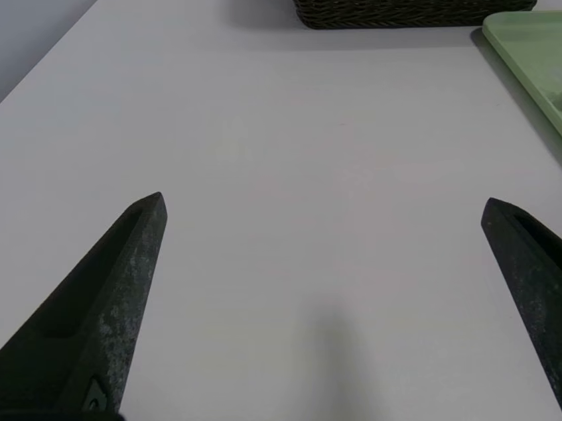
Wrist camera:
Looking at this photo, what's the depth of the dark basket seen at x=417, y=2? roughly 40.9 cm
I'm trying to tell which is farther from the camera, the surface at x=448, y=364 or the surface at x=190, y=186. the surface at x=190, y=186
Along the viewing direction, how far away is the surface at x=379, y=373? roughly 17.6 cm
